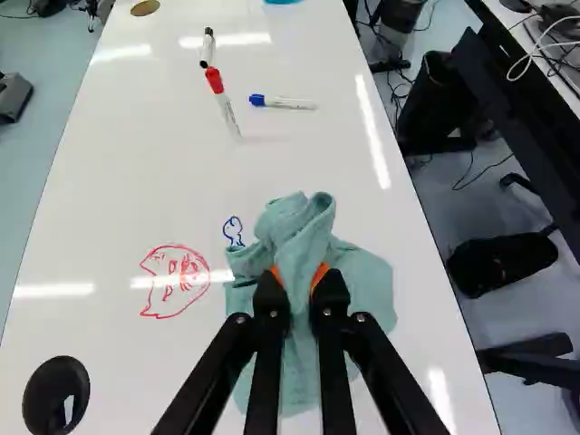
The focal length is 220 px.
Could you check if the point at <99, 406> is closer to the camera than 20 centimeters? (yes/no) no
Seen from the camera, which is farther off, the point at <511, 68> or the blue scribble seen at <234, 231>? the point at <511, 68>
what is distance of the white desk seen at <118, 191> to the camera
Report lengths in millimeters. approximately 341 millimeters
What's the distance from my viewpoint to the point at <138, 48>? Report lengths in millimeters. approximately 472 millimeters
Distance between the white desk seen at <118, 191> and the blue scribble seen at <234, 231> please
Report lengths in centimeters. approximately 20.6 centimeters
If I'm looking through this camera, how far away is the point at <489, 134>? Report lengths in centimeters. approximately 130.7 centimeters
